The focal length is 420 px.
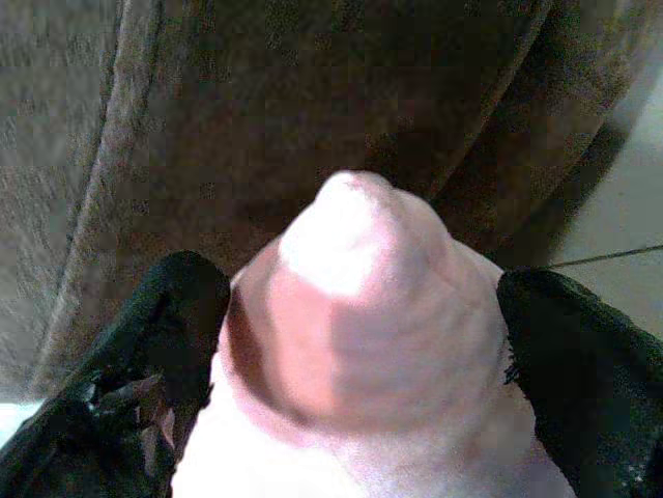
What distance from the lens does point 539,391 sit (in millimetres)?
84

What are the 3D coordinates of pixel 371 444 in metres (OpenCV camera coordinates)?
(0.008, 0.041, 0.087)

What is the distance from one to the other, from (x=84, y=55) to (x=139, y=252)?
0.212ft

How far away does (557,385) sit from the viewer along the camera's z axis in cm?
8.0

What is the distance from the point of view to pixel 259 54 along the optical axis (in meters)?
0.117

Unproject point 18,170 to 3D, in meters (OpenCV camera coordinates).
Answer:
(-0.089, -0.021, 0.119)

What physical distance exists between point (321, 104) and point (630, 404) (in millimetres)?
111

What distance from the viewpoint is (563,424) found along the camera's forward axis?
7.8 centimetres

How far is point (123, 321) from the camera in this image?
70 mm

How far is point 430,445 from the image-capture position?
8.7 centimetres

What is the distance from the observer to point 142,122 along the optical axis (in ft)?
0.382

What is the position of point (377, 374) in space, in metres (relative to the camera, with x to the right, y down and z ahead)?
(0.009, 0.025, 0.083)

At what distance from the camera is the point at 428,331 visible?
0.085 meters

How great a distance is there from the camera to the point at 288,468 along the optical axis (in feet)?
0.306

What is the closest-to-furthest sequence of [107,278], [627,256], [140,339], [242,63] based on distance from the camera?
1. [140,339]
2. [242,63]
3. [107,278]
4. [627,256]

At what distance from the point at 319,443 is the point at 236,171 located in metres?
0.086

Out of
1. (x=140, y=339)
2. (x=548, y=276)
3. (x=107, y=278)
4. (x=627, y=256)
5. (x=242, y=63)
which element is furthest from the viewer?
(x=627, y=256)

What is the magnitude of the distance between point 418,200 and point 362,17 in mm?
68

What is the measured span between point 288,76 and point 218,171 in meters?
0.037

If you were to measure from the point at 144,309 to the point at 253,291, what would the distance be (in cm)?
2.5

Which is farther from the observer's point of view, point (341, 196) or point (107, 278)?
point (107, 278)

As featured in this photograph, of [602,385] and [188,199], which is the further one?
[188,199]

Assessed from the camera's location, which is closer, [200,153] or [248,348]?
[248,348]
